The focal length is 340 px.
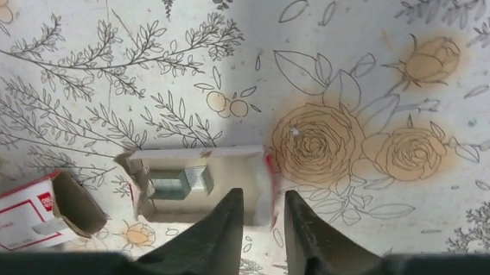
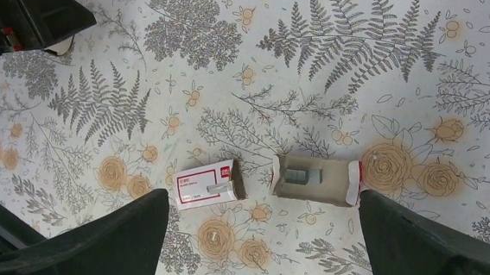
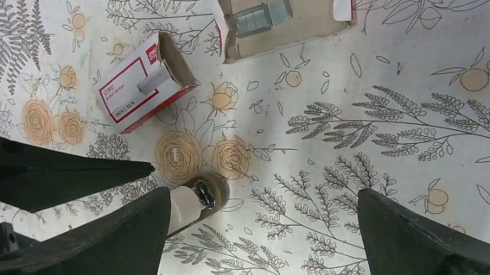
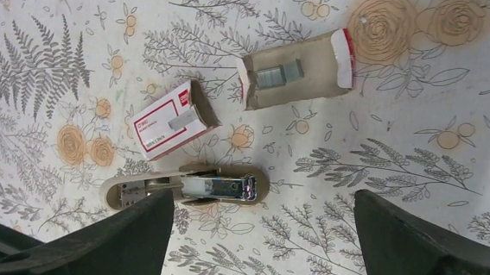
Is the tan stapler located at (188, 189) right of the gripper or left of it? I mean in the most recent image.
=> Left
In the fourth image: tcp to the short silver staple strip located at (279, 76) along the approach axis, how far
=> Approximately 0.104 metres
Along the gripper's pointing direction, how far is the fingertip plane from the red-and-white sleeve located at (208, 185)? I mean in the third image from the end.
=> Approximately 0.100 metres
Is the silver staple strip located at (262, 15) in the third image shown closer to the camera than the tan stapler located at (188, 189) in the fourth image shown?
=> Yes
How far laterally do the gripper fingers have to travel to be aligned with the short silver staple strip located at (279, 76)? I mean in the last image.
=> Right: 0.010 metres
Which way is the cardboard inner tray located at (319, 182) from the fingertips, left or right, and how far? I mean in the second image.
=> Right: 0.048 metres
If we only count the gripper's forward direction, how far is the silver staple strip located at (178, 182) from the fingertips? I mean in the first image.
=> Approximately 0.015 metres
